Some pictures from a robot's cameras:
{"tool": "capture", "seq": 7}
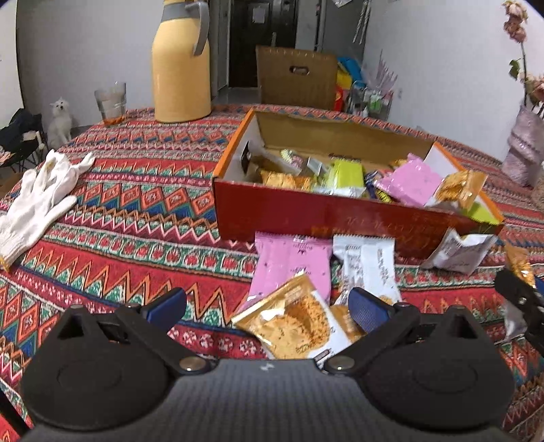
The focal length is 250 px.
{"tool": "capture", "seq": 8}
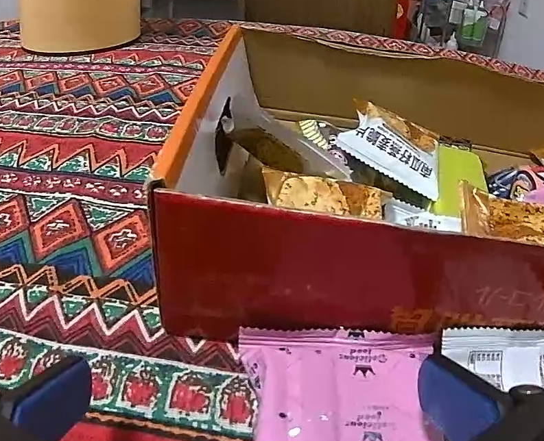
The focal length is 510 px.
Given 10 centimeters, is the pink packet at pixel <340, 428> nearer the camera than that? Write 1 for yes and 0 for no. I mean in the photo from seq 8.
0

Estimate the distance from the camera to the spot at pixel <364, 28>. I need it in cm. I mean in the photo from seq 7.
210.8

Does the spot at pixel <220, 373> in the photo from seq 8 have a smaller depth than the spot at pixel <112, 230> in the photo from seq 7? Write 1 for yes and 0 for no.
1

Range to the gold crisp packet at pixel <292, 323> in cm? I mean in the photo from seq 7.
16.2

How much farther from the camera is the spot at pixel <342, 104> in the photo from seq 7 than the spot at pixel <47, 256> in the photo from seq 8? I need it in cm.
156.0

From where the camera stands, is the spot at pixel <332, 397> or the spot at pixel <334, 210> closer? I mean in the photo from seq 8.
spot at pixel <332, 397>

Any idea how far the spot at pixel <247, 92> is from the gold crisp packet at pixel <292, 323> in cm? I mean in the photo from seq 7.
444.1

